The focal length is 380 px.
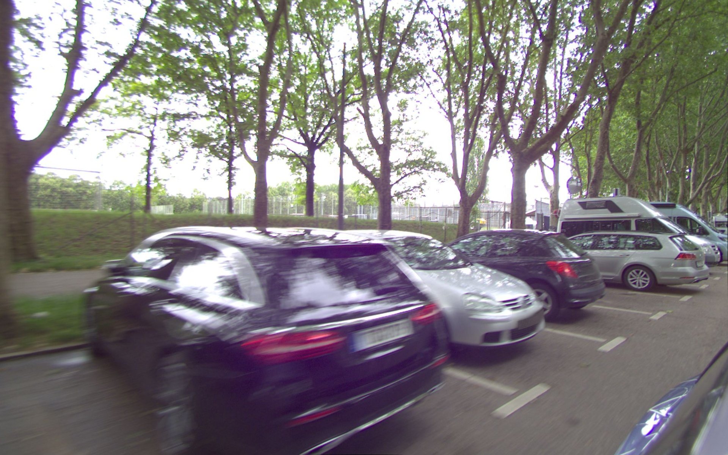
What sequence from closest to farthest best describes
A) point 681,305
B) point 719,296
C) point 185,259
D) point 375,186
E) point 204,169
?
point 185,259, point 681,305, point 719,296, point 375,186, point 204,169

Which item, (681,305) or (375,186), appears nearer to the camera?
(681,305)

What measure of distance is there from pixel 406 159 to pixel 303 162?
1019 cm

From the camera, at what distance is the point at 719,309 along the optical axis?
6775 mm

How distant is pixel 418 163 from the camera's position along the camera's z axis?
32.0 metres

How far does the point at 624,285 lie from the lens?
9785mm

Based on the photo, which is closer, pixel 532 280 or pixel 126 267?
pixel 126 267

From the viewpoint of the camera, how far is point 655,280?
893 cm

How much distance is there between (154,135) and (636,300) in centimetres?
2737

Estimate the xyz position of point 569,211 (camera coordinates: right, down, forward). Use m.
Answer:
(8.52, -0.48, 15.23)

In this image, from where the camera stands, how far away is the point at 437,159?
32.4 metres

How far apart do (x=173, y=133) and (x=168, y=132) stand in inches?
45.7

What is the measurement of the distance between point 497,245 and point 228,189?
761 inches

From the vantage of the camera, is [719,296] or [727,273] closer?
[719,296]

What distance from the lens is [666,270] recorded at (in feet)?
28.8

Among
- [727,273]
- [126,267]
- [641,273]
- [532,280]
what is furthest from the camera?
[727,273]

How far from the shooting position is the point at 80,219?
15.2m

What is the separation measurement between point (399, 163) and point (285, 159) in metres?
11.0

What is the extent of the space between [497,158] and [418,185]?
8.57m

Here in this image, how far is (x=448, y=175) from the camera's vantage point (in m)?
34.0

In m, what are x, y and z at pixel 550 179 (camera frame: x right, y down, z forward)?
(16.84, -3.65, 33.05)

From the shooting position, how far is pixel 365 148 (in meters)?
37.0

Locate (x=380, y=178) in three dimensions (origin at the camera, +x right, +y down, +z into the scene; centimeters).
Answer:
(105, -218, 1888)
